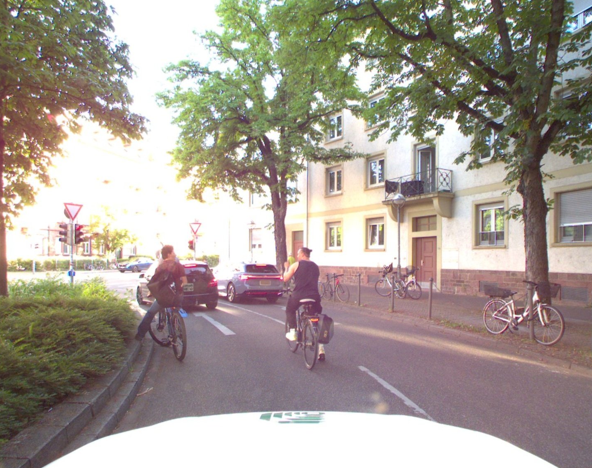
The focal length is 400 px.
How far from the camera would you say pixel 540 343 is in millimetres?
6969

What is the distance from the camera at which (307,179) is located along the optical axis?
2411cm

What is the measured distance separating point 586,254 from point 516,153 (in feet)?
18.2

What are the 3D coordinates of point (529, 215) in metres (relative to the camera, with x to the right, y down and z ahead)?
(5.23, -0.40, 9.18)

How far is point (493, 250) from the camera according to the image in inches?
568

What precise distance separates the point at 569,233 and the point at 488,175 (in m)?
3.53

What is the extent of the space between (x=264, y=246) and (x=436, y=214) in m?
12.7

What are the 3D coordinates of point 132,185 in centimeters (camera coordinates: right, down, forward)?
(-2416, -698, 5892)

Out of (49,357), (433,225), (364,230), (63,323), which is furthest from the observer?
(364,230)

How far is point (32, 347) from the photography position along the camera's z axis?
13.0ft

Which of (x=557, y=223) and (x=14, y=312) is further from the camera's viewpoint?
(x=557, y=223)

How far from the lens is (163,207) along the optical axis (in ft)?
208

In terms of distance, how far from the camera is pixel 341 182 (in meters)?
21.9

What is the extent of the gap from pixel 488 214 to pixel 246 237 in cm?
1652

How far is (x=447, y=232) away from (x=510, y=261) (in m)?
2.99

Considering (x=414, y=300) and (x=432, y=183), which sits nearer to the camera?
(x=414, y=300)

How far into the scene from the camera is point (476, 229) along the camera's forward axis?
49.8 feet

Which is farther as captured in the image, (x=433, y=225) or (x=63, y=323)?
(x=433, y=225)

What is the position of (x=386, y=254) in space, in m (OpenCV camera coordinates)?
(4.30, 0.97, 19.24)

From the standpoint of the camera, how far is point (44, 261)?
136 feet

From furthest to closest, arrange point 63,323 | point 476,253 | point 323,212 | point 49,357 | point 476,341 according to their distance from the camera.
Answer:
point 323,212 > point 476,253 > point 476,341 > point 63,323 > point 49,357

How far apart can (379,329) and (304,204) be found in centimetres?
1586

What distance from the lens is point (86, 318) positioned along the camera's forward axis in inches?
195
